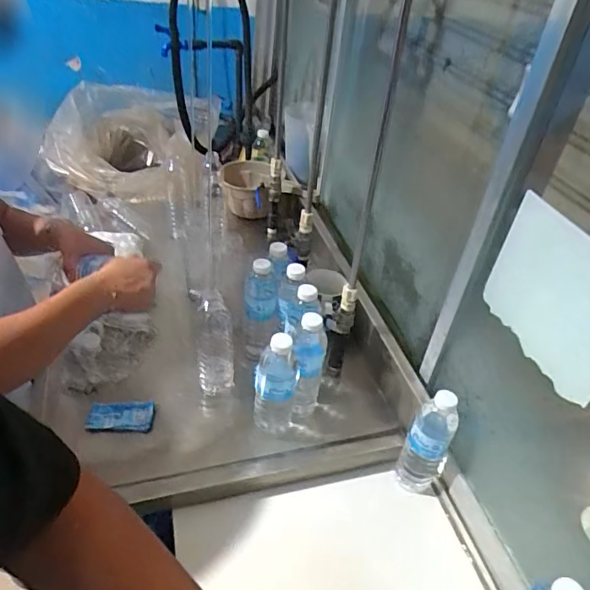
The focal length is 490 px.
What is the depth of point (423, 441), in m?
0.728
